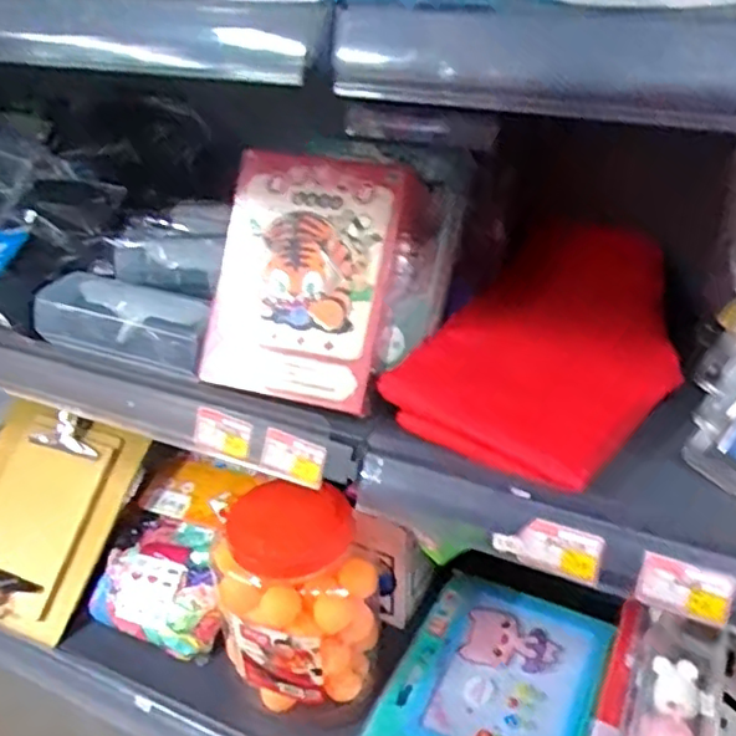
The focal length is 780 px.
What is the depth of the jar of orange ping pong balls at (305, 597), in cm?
77.3
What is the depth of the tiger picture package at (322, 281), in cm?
57.7
